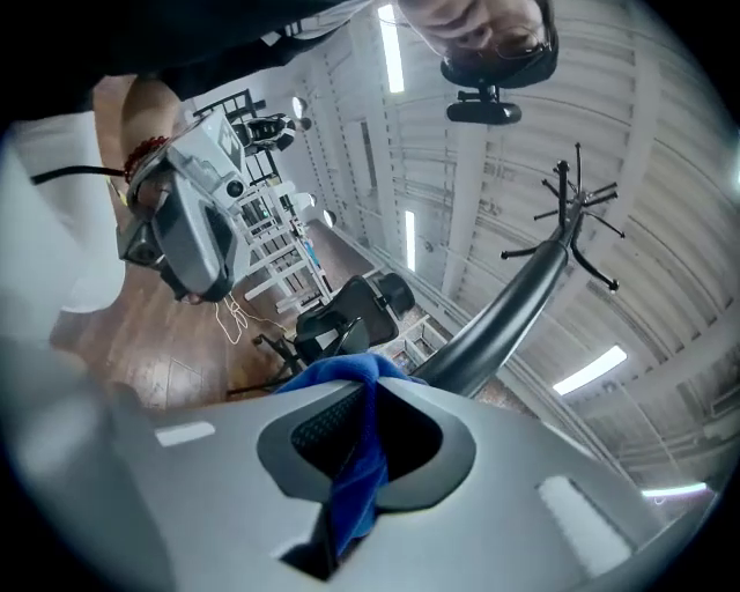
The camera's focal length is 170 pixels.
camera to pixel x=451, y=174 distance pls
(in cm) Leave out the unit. 210.7
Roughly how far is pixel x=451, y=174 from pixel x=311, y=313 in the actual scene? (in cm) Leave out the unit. 258.8
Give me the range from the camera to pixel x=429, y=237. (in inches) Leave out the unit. 130.3
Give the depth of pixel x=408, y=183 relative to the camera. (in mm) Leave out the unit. 2939
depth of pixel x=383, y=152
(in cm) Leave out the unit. 277.3
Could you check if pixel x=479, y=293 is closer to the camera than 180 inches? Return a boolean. true
